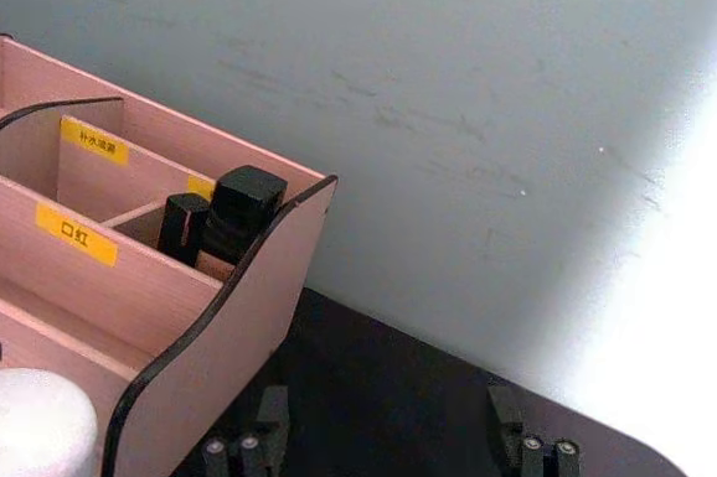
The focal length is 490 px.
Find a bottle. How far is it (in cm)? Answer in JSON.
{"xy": [247, 195], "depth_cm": 23.3}
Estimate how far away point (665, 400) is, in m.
0.411
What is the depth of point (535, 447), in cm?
13.5
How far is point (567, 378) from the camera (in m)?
0.428
